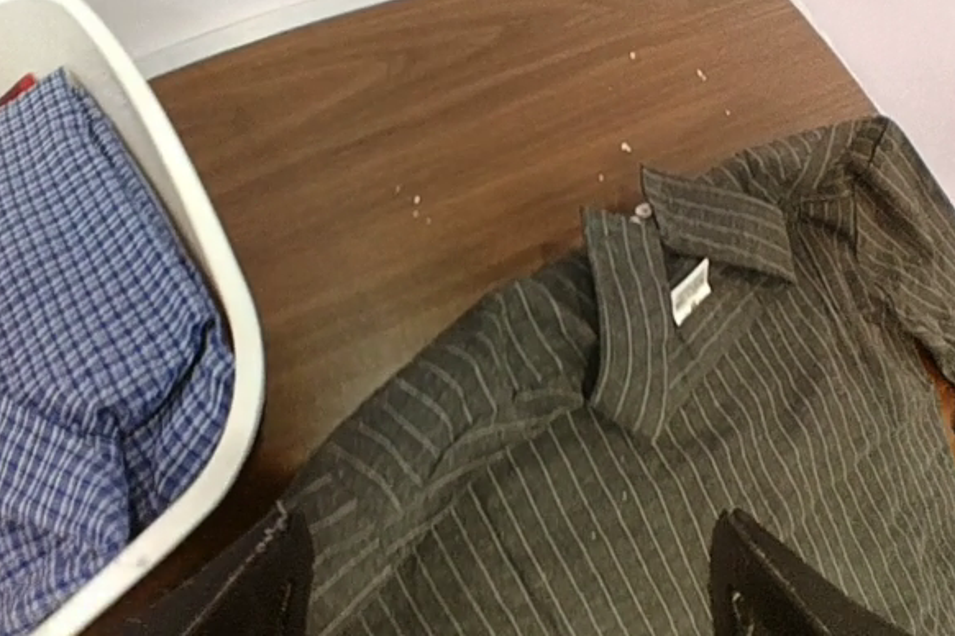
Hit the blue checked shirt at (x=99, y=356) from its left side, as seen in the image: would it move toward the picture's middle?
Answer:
Yes.
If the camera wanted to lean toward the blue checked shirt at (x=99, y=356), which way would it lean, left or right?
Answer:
Left.
